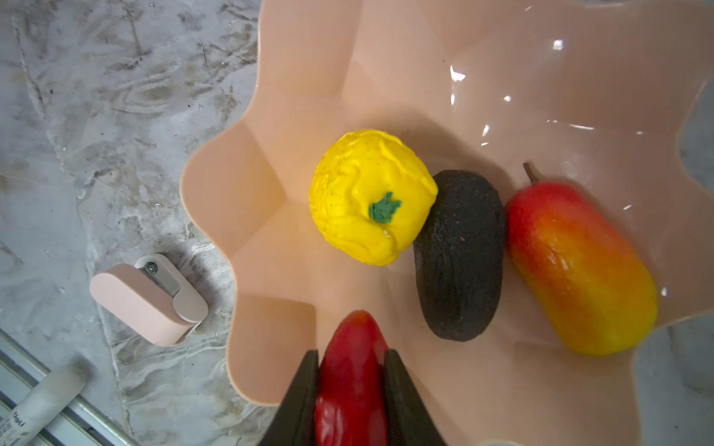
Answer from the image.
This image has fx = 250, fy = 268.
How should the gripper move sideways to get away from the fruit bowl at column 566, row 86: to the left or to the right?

left

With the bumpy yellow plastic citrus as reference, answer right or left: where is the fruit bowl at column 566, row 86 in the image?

right

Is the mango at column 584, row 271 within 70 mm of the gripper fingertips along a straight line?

no

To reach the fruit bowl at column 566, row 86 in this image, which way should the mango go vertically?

up

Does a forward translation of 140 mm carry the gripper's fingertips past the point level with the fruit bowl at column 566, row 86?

yes

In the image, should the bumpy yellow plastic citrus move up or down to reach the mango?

down

